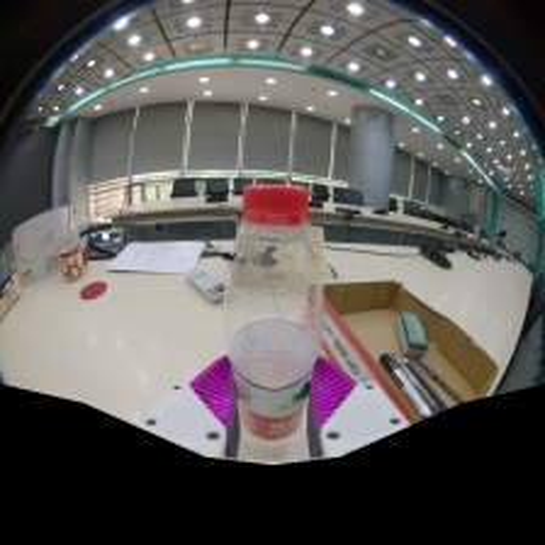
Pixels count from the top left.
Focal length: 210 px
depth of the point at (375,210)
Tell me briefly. The estimated depth of the point at (375,210) from the camera is 219.9 centimeters.
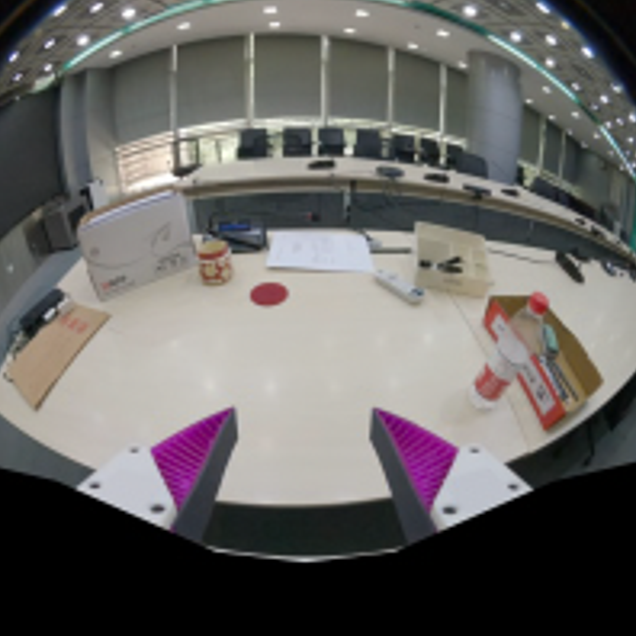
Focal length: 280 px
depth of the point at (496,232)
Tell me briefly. The estimated depth of the point at (496,232) from the camera is 207.5 centimeters.
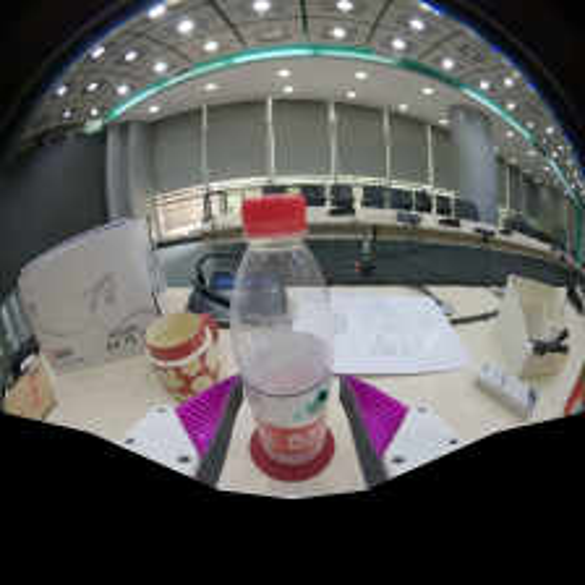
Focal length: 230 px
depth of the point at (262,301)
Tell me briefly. The estimated depth of the point at (262,301) from the camera is 10.4 centimeters.
